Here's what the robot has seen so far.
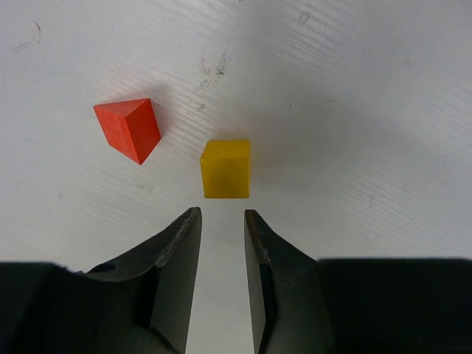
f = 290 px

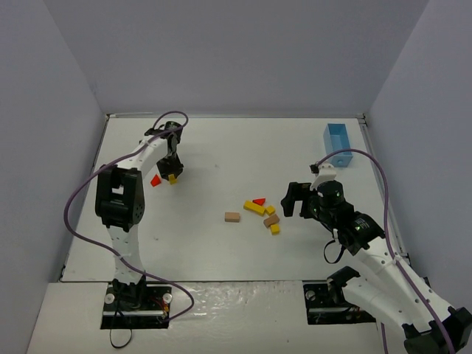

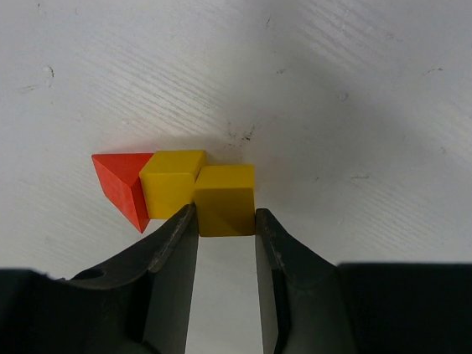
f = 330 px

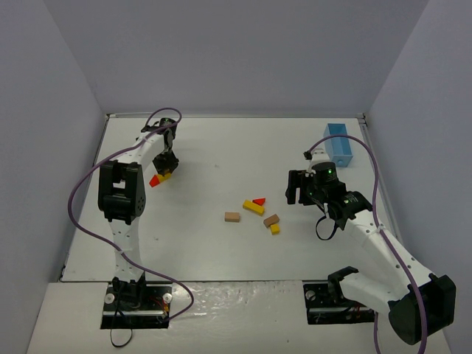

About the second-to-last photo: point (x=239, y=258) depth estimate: 19.4 cm.
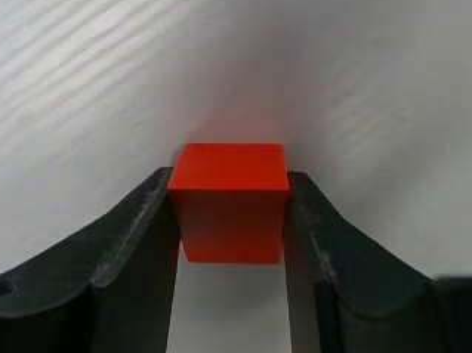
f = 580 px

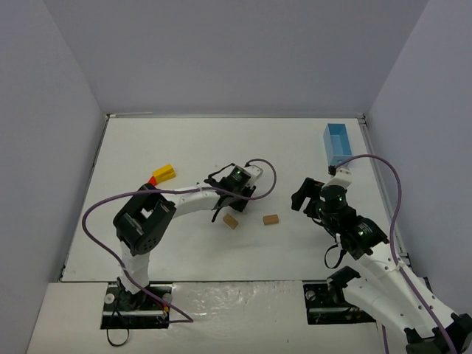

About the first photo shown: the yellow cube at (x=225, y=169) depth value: 14.6 cm.
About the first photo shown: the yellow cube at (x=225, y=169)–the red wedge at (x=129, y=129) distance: 5.0 cm.
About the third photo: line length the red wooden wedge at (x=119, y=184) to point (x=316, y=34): 10.7 cm.
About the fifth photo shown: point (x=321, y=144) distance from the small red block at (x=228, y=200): 3.6 cm.
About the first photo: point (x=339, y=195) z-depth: 18.0 cm.
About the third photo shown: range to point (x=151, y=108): 15.4 cm.
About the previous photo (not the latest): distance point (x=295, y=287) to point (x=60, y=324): 3.6 cm.
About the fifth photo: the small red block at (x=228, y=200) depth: 12.7 cm.
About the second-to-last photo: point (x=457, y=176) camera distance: 15.3 cm.
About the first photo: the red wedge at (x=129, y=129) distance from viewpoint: 13.3 cm.
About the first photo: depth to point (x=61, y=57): 15.1 cm.
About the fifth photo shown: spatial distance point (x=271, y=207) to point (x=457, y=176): 5.7 cm.
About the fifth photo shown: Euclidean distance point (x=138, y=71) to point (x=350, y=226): 7.0 cm.
